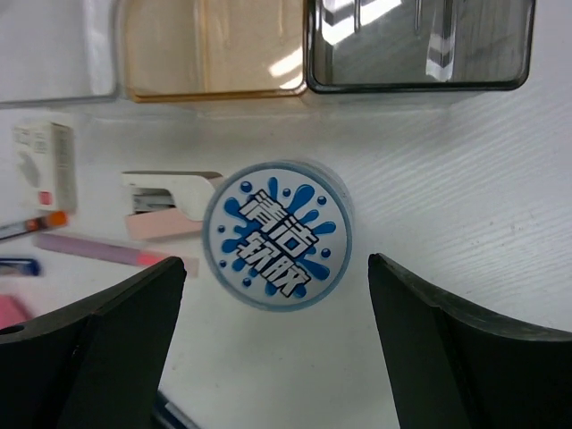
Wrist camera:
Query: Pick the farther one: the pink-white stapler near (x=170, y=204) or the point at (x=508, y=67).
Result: the pink-white stapler near (x=170, y=204)
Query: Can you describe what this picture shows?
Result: Two dark gripper fingers reach over a white tabletop toward a round container with a blue splash design on top, with pens, other stationery and some open trays around it.
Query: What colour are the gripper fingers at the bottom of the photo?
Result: Black
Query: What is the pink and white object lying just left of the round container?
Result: A stapler
